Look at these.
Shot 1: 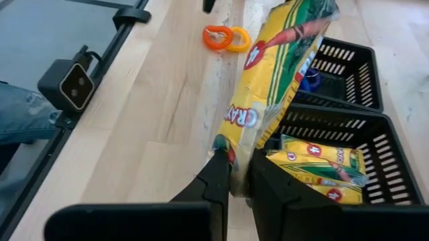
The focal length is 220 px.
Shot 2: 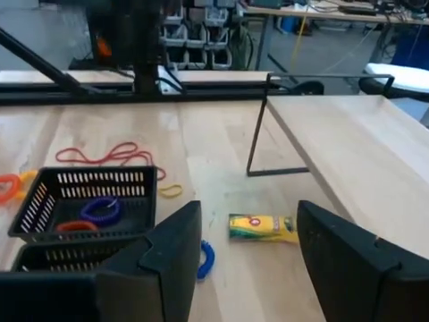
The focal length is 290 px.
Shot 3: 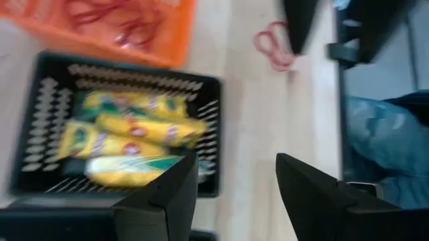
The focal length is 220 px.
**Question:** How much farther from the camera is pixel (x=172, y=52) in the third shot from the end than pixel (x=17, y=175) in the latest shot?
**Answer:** 19.1 cm

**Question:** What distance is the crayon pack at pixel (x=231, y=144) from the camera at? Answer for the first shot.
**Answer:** 9.3 cm

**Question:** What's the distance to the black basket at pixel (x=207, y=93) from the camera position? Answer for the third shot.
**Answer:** 22.6 cm

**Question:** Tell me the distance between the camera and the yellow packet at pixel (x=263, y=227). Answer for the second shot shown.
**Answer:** 38.5 cm

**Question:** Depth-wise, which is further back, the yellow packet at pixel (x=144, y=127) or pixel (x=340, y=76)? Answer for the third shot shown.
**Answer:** pixel (x=340, y=76)

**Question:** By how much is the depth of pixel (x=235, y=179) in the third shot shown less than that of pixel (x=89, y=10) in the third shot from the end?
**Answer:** 142.7 cm

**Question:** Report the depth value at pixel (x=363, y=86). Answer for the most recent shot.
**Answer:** 151.1 cm

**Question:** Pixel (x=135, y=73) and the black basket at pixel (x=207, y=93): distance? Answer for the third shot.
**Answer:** 7.3 cm

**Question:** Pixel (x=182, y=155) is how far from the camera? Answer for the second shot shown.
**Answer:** 52.6 cm

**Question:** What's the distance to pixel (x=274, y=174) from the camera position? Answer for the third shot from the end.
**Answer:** 7.7 cm

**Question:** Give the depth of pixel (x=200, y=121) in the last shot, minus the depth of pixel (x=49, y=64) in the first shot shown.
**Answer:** -112.8 cm

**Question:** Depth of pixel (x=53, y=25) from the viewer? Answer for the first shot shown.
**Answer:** 155.5 cm

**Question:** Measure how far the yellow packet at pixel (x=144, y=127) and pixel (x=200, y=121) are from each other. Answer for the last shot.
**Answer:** 5.5 cm

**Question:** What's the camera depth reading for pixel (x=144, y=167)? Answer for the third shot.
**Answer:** 17.6 cm

